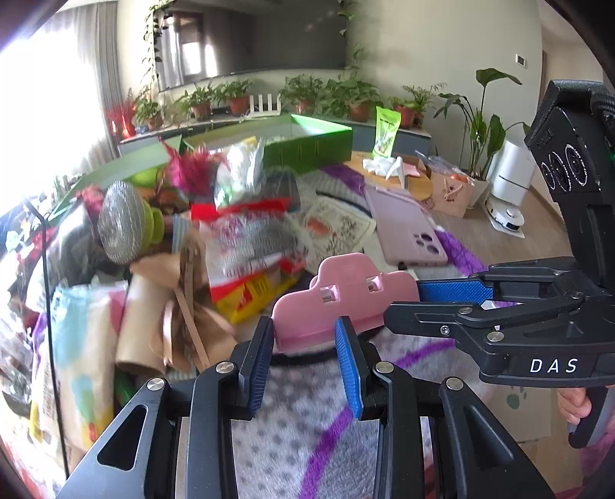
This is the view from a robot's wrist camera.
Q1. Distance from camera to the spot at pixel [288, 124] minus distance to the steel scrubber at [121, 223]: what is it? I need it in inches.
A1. 14.1 inches

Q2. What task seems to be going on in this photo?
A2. Grippers are handling a small plastic item at a table covered with assorted objects.

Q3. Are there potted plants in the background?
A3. Yes, there are several potted plants in the background.

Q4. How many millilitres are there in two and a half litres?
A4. There are 2500 millilitres in two and a half litres.

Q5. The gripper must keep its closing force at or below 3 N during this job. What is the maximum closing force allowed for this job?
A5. The maximum closing force allowed is 3 N.

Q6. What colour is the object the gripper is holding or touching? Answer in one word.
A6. Pink

